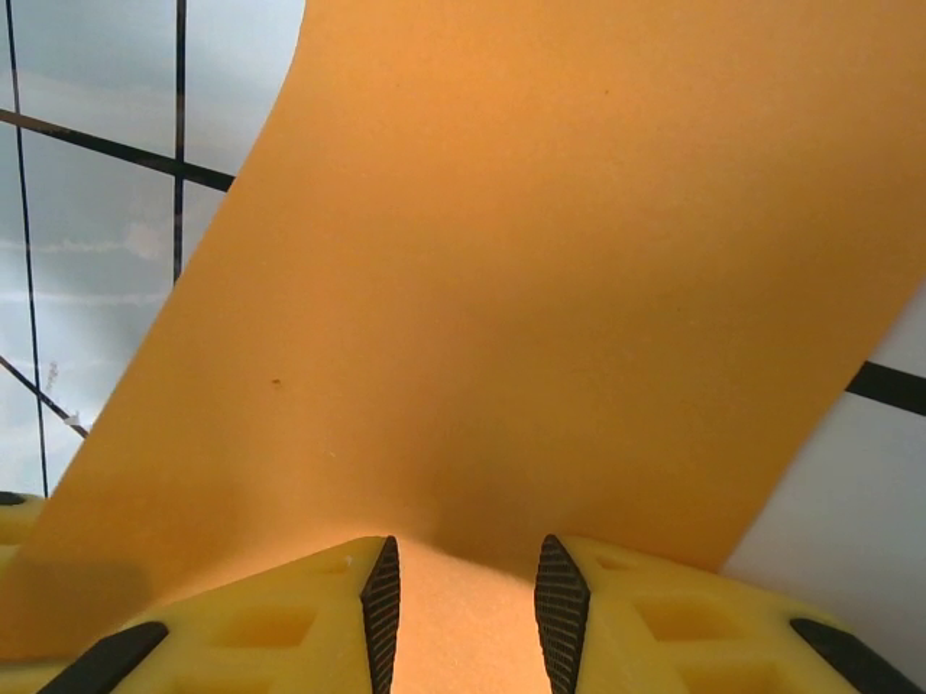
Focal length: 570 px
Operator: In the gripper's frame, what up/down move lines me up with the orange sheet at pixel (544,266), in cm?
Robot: 4.6 cm up.
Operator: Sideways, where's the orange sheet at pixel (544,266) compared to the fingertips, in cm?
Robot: 1.0 cm to the right.
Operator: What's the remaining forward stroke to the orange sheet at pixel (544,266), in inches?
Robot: 0.5 in.
